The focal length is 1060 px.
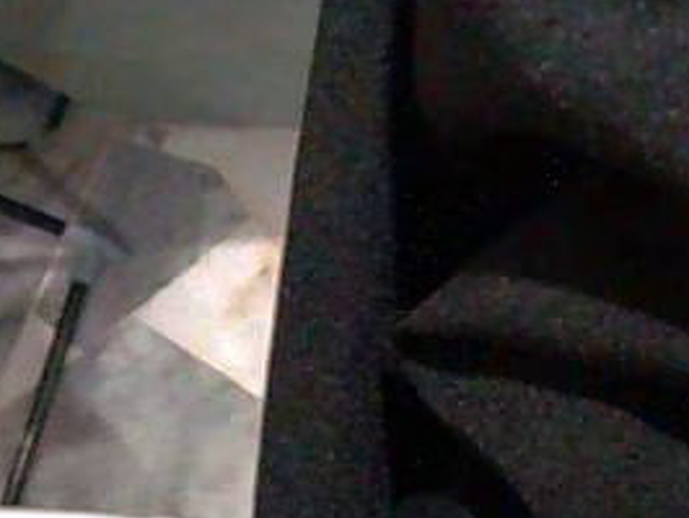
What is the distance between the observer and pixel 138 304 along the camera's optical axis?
1.070 m

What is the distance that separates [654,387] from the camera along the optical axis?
0.198 ft

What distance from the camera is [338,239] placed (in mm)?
81

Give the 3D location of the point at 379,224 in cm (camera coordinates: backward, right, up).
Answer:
(-8.0, 0.3, 0.3)

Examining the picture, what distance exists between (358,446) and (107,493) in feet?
3.174

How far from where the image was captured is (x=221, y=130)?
1.097 m

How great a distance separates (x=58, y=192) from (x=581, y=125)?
3.860ft

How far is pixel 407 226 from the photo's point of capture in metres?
0.078

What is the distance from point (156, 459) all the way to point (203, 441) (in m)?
0.052

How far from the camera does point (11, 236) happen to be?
3.937ft

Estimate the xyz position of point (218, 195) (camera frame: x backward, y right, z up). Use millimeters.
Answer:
(-1066, -118, 60)

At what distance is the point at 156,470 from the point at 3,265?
33.3 centimetres

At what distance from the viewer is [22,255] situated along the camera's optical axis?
118.0cm

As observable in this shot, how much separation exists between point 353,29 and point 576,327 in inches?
1.15

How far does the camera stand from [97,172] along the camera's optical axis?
1172mm

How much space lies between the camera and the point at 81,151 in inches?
47.10

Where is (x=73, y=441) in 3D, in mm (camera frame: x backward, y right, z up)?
(-1048, -253, -176)

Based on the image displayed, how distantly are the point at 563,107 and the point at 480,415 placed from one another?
0.021m
